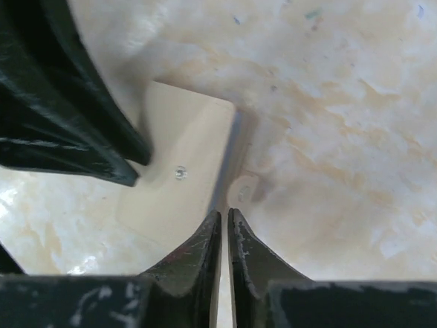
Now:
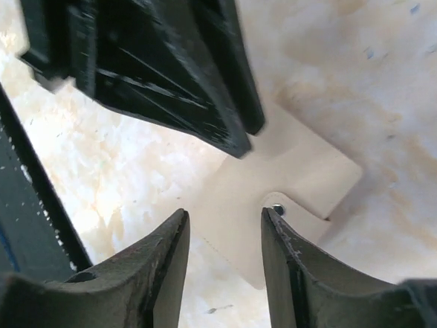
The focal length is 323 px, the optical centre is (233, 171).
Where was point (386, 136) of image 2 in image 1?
[270, 88]
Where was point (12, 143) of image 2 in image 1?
out of view
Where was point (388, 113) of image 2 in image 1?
[266, 67]
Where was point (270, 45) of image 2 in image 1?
[151, 34]
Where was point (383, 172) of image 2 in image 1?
[277, 121]
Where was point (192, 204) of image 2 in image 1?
[118, 200]
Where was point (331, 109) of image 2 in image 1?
[217, 77]
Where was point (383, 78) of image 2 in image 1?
[253, 38]
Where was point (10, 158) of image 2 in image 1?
out of view
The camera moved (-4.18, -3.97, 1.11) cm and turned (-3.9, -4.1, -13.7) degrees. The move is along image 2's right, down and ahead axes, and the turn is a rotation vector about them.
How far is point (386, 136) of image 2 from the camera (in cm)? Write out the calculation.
Same point in image 1: (270, 88)
Lens distortion: small
Corrected for the turn = (270, 88) rotated by (3.9, 4.1, 13.7) degrees = (316, 77)
Disparity in x = 316 - 386 = -70 px
Pixels from centre = 316 - 233 = 83 px
Depth = (focal length * move right - pixels from centre * move ahead) / disparity = (323 * (-4.18) - 83 * 1.11) / (-70) = (-1350.14 - 92.13) / (-70) = -1442.27 / (-70) = 20.6 cm
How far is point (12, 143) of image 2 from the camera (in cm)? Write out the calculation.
Same point in image 1: out of view, so can't triangulate
Depth by eye ~ 29.4 cm
